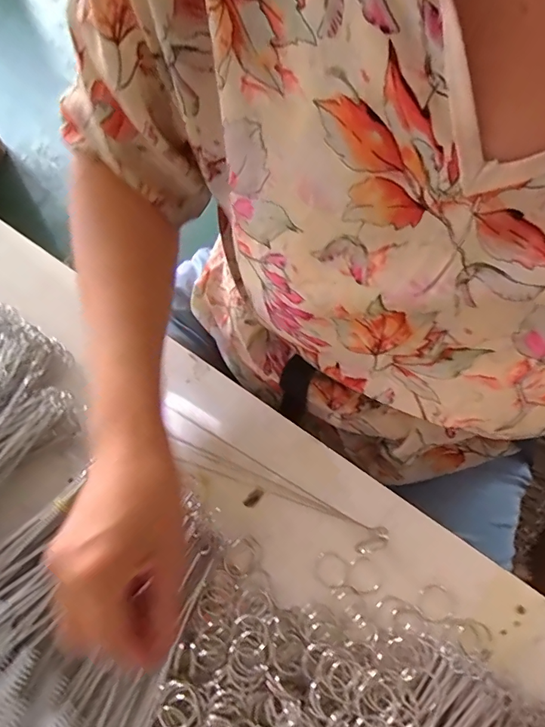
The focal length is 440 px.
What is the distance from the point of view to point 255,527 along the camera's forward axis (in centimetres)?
33.2

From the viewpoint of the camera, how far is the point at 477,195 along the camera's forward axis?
173 mm

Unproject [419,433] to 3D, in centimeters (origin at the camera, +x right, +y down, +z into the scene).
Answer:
(11.4, 5.5, 33.7)

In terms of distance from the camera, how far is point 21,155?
1438 millimetres

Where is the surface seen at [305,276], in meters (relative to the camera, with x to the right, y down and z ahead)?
(0.017, -0.043, 0.229)

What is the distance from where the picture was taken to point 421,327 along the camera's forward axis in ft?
0.738

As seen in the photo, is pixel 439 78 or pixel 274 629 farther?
pixel 274 629

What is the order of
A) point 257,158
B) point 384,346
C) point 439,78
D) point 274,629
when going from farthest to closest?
point 274,629
point 384,346
point 257,158
point 439,78

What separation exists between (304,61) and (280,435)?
260 millimetres

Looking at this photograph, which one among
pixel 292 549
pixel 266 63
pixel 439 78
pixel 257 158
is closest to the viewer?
pixel 439 78

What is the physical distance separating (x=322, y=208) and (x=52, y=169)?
153.1cm

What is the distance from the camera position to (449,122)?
0.521ft

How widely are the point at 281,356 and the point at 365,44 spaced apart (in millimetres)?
212

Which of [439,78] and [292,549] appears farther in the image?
[292,549]

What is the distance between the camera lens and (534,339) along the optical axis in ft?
0.680

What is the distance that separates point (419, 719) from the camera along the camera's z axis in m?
0.260

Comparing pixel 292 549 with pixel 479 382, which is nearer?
pixel 479 382

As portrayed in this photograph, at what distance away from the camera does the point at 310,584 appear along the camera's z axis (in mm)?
314

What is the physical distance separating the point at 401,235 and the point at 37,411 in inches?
11.72

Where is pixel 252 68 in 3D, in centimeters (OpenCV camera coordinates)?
(-0.8, -11.8, 18.9)

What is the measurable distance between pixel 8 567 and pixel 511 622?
0.351 m

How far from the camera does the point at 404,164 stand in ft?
0.595

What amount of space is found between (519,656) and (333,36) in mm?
370
